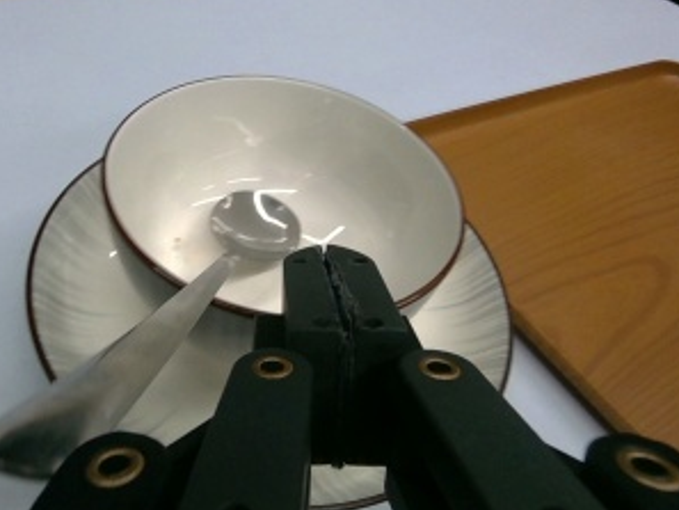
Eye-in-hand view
Depth to the spot at pixel (49,104), please. Tell me briefly. Answer: Maybe 27.1 cm.
the depth at the spot at pixel (604,177)? Answer in a sentence. Answer: I'd say 34.2 cm.
What's the camera depth reading for the spot at pixel (629,174)? Tell me briefly. Answer: About 35.1 cm from the camera.
How far apart, point to point, are the spot at pixel (570,117) and the spot at pixel (604,177)? Tell me briefly. Answer: Close to 6.9 cm.
What is the depth value of the spot at pixel (241,56)? Tell me briefly. Answer: Close to 35.1 cm.
